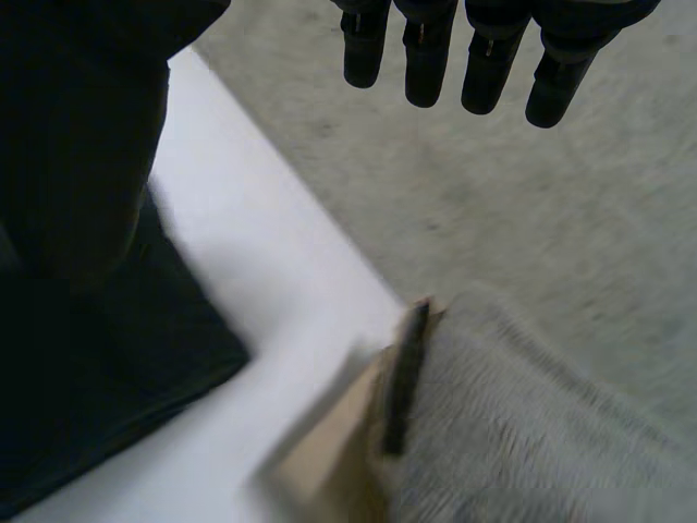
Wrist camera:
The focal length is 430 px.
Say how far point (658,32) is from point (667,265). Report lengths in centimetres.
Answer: 27.6
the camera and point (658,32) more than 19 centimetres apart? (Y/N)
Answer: Y.
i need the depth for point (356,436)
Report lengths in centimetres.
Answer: 20.2
